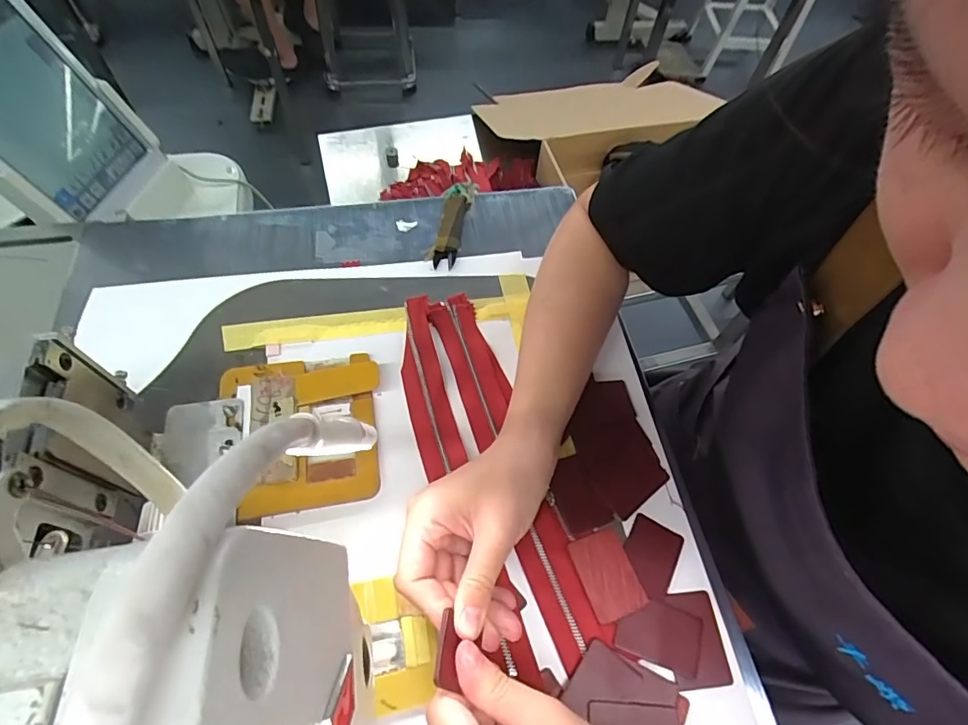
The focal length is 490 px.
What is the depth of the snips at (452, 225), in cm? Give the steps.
Edges: (463, 182), (436, 268)
Physical span ≈ 8.4 cm
Span in the image = √((463 − 436)² + (268 − 182)²) = 90 px
Depth = focal length × physical span ÷ span in the image = 490 × 8.4 ÷ 90 = 45.7 cm
